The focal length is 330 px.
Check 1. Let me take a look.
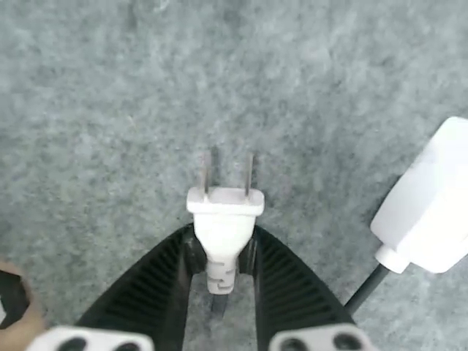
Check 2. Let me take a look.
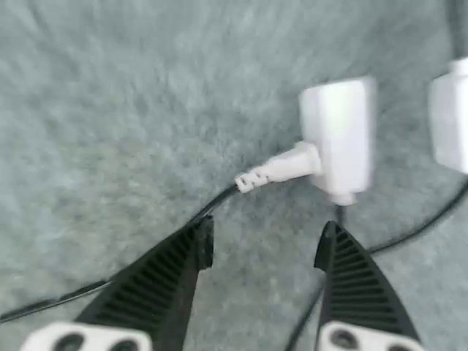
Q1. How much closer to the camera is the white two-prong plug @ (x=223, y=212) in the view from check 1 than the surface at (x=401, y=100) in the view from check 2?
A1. 2.6 inches.

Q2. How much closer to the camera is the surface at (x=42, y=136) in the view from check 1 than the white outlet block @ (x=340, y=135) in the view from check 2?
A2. 1.8 inches.

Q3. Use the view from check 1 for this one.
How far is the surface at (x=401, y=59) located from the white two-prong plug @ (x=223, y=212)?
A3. 2.9 inches.

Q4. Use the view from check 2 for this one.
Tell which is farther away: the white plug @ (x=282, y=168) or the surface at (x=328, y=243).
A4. The white plug @ (x=282, y=168).

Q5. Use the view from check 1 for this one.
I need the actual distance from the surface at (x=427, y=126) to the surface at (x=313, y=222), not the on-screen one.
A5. 2.0 inches.

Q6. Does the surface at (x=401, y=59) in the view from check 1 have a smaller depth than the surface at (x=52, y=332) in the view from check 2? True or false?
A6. False.

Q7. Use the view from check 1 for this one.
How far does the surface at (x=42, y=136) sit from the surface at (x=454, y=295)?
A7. 6.9 inches.

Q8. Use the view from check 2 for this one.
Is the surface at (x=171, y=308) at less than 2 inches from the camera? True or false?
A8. False.

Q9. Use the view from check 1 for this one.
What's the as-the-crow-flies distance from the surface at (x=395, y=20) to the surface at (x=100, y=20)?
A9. 3.3 inches.

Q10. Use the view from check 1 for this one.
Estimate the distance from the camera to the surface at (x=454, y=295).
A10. 5.8 inches.

